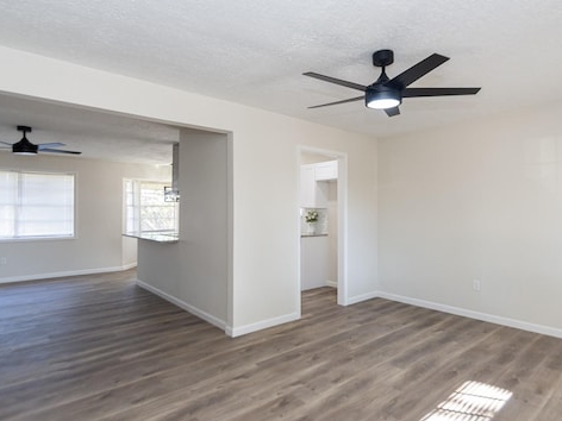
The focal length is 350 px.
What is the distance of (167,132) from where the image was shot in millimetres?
5247

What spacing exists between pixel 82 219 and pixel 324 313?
231 inches

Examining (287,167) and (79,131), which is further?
(79,131)

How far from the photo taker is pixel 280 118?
4.25 m

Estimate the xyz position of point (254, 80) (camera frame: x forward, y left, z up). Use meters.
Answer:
(3.20, 0.23, 1.19)

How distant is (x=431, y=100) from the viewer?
3.52 meters

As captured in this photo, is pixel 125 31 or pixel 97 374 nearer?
pixel 125 31

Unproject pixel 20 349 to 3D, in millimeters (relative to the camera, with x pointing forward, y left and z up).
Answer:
(3702, 2557, -1374)

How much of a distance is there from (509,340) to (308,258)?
325cm

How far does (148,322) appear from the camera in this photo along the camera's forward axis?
4.41 m

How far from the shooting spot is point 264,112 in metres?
4.11

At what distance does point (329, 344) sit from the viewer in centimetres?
355

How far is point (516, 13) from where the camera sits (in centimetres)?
197

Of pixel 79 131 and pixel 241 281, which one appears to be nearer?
pixel 241 281

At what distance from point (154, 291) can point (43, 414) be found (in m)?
3.46

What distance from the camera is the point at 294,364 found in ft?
10.2

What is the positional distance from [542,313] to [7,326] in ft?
20.2

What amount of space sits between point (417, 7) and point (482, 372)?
2.85 metres

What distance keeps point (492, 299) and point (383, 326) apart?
140 centimetres

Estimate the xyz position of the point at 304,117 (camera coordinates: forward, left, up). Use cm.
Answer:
(433, -30, 117)

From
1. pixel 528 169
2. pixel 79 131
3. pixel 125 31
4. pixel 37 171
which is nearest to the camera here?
pixel 125 31

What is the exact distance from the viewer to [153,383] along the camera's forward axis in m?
2.87

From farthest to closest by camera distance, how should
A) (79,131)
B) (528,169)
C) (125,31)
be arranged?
(79,131) → (528,169) → (125,31)
